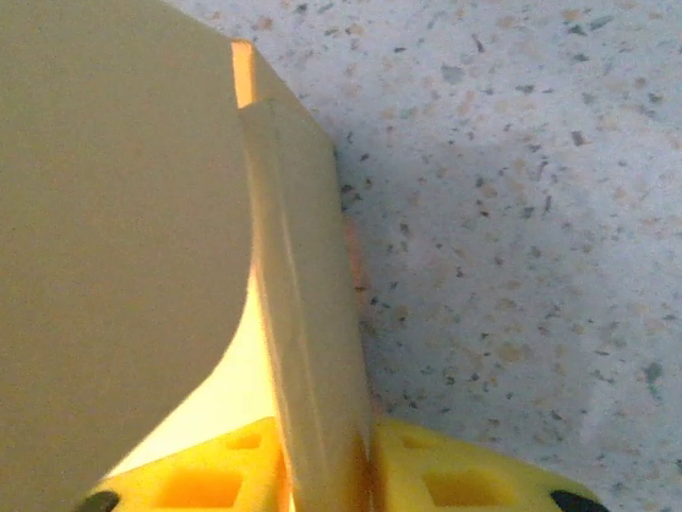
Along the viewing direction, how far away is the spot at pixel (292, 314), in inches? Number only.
2.8
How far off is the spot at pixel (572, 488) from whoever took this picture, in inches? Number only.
2.6
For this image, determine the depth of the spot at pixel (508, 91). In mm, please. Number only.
96
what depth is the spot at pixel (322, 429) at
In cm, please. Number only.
7.4
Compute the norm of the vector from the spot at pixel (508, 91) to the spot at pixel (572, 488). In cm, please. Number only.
7.1
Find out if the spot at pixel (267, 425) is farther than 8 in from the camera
No
